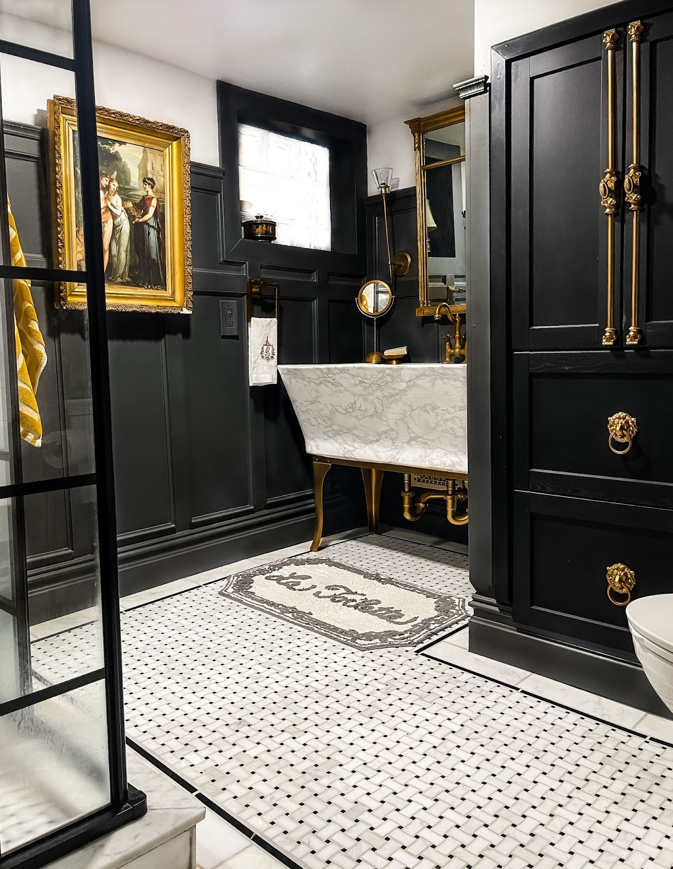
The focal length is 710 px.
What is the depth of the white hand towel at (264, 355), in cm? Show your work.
Edges: (262, 317), (261, 386)
Actual size ≈ 35.4 cm
Size in the image = sqrt((262 - 261)^2 + (386 - 317)^2) = 69 px
Depth = focal length * actual size / size in the image = 710 * 35.4 / 69 = 364.3 cm
